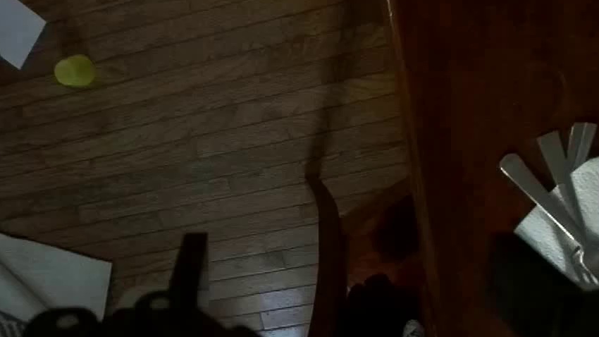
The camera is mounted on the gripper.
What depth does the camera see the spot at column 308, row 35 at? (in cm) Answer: roughly 119.9 centimetres
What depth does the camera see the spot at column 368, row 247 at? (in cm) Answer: roughly 88.2 centimetres
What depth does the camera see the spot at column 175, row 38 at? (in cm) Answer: roughly 119.6 centimetres
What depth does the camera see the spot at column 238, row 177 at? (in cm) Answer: roughly 128.9 centimetres
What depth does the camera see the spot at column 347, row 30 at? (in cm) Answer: roughly 119.7 centimetres
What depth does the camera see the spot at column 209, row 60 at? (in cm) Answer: roughly 121.0 centimetres
